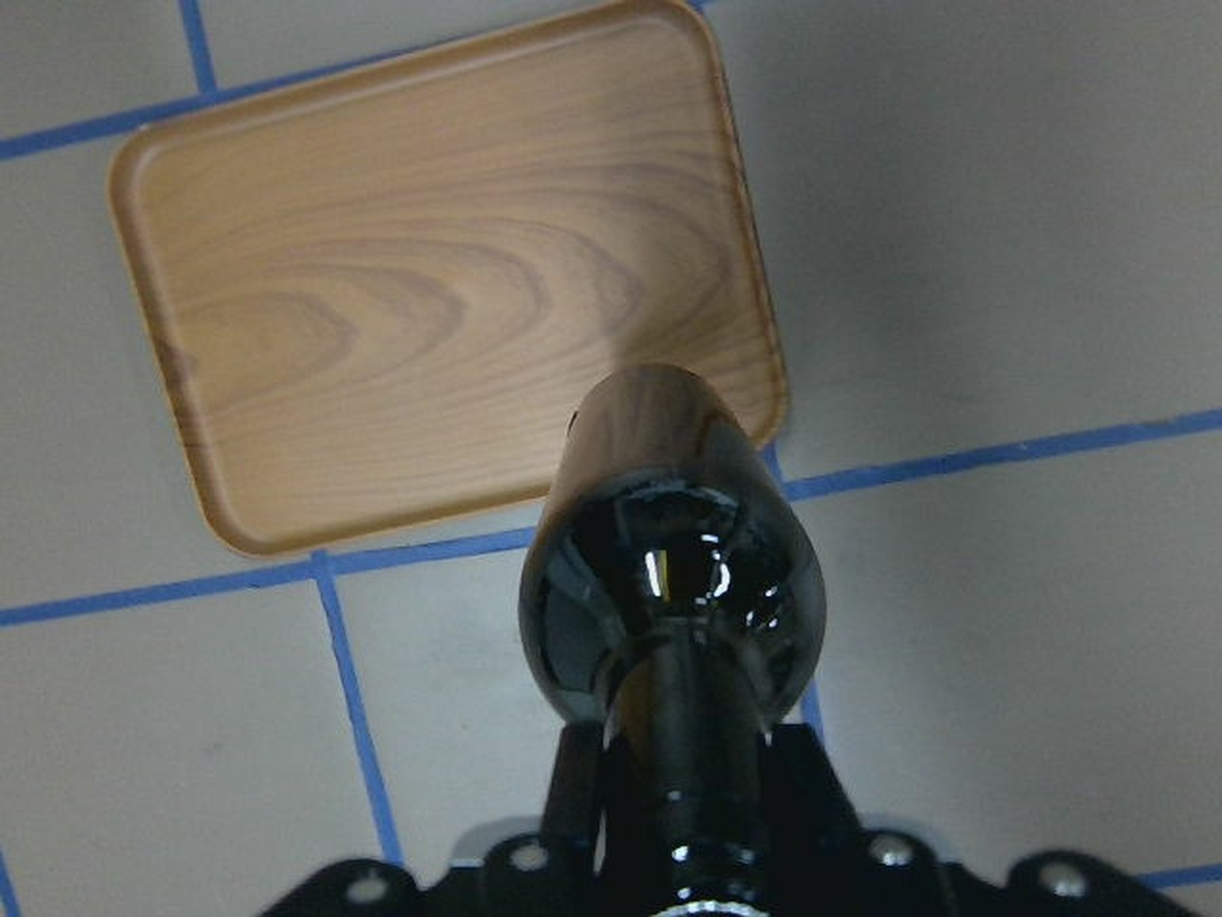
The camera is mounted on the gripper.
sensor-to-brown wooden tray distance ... 44.8 cm
